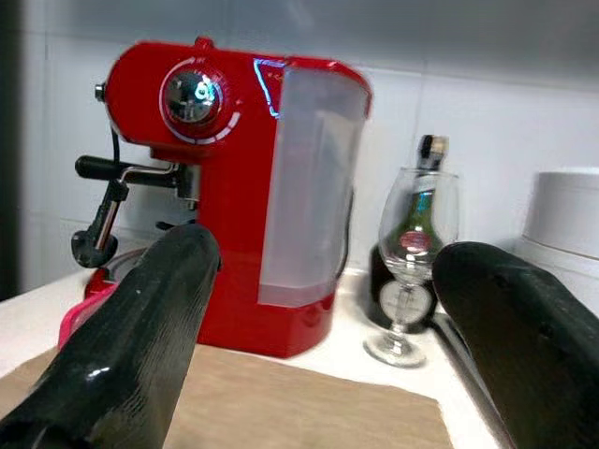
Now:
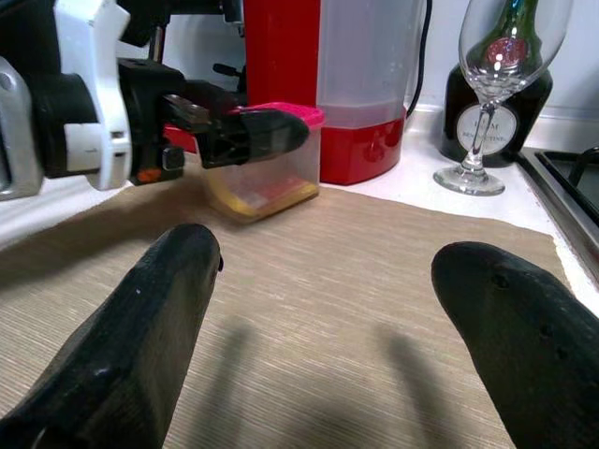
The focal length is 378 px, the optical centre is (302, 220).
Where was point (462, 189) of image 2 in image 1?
[391, 362]
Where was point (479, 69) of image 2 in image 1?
[395, 257]
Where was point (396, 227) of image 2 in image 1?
[335, 412]
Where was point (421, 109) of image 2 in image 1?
[348, 273]
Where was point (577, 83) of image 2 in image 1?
hidden
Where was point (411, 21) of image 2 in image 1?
[340, 217]
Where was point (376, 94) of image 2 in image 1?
[313, 275]
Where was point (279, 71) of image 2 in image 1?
[227, 253]
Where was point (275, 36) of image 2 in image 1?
[226, 225]
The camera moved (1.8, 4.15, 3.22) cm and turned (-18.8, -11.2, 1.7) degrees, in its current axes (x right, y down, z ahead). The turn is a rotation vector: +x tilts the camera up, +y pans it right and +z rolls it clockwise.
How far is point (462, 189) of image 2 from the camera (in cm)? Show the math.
Match in image 1: (391, 362)
Lens distortion: small
Without the rotation = (391, 362) rotated by (18.8, 11.2, -1.7) degrees = (468, 233)
Disparity in y = 233 − 189 = 44 px
Pixels from centre = 233 − 220 = 13 px
Depth = (focal length × move down − pixels from centre × move ahead) ÷ disparity = (378 × 4.15 − 13 × 3.22) ÷ 44 = (1568.7 − 41.86) ÷ 44 = 1526.84 ÷ 44 = 34.7 cm
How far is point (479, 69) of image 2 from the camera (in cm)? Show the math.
Match in image 1: (395, 257)
Lens distortion: small
Without the rotation = (395, 257) rotated by (18.8, 11.2, -1.7) degrees = (482, 125)
Disparity in y = 125 − 69 = 56 px
Pixels from centre = 125 − 220 = -95 px
Depth = (focal length × move down − pixels from centre × move ahead) ÷ disparity = (378 × 4.15 − (-95) × 3.22) ÷ 56 = (1568.7 − (-305.9)) ÷ 56 = 1874.6 ÷ 56 = 33.5 cm
